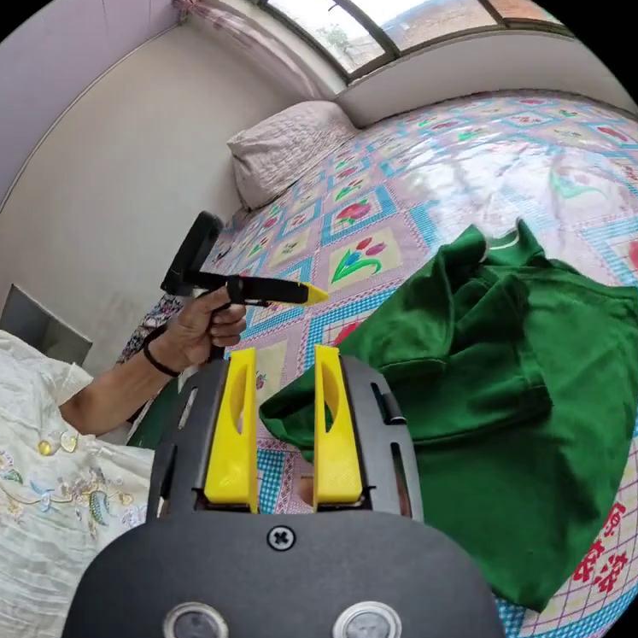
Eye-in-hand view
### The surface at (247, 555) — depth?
Somewhere near 0.03 m.

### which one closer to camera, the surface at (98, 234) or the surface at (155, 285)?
The surface at (98, 234) is nearer.

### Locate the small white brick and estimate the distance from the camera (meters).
I can't tell, because I don't see any small white brick.

